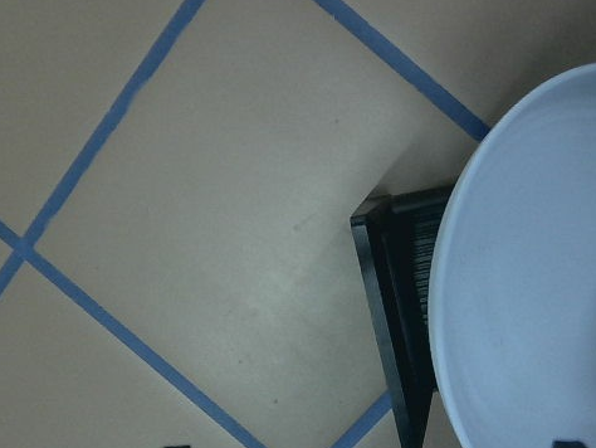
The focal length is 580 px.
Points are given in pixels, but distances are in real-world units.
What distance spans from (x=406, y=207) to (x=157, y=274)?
157 mm

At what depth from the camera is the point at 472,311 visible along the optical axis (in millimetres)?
238

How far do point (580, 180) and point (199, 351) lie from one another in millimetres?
233

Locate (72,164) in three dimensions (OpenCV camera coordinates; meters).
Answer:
(-0.133, -0.035, 0.351)

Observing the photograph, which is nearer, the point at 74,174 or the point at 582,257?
the point at 582,257

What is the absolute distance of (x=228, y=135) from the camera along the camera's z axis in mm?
330

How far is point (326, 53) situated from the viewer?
0.312 metres

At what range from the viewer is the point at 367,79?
1.017ft

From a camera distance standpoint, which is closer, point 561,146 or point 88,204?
point 561,146

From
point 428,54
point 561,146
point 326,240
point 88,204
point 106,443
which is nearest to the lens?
point 561,146

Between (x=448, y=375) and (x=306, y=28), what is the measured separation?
0.196 meters

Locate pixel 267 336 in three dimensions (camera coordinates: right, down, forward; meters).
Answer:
(-0.018, 0.067, 0.346)

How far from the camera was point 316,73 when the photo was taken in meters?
0.315

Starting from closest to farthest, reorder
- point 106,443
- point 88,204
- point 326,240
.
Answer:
point 326,240, point 88,204, point 106,443

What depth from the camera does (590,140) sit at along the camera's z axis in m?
0.243

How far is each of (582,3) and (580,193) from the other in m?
0.102

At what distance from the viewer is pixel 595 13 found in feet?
0.931

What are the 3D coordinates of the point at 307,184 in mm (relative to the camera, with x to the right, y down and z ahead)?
(5, -22, 326)

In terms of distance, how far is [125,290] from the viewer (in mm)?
359

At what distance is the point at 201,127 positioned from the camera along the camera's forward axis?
0.332 meters

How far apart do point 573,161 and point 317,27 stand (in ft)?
0.484

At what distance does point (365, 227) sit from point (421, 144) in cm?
9.2

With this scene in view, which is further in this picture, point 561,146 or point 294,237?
point 294,237
